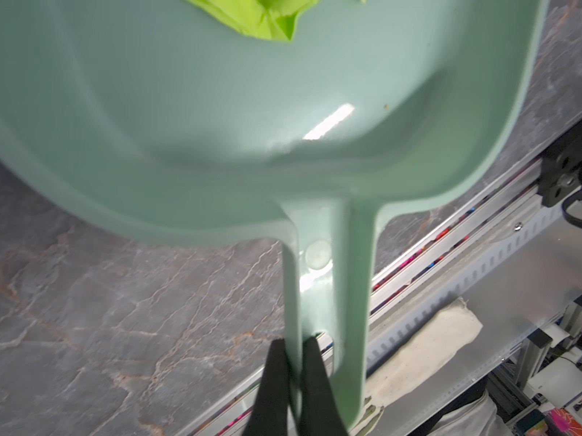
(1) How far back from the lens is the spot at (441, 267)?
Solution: Roughly 0.237 metres.
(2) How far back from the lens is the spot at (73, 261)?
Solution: Roughly 0.104 metres.
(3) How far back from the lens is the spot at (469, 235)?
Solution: Roughly 0.225 metres.
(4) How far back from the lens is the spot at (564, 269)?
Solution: Roughly 0.376 metres.
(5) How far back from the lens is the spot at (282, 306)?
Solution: Roughly 0.171 metres.
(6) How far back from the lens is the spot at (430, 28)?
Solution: Roughly 0.089 metres.
